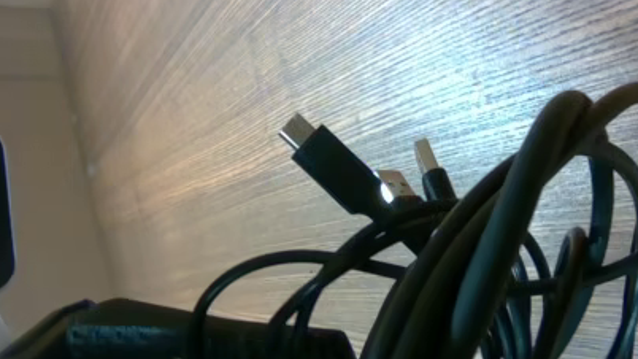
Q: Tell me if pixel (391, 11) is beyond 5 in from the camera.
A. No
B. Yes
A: B
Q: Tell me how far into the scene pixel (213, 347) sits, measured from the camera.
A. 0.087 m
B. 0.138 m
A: B
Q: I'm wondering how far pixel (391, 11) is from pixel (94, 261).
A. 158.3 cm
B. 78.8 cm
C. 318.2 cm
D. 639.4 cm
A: B
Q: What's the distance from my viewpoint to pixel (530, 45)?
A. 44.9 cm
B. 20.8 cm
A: B
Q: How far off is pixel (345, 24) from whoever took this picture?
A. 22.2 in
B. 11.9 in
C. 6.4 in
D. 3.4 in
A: B
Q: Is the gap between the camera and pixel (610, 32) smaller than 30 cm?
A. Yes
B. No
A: A
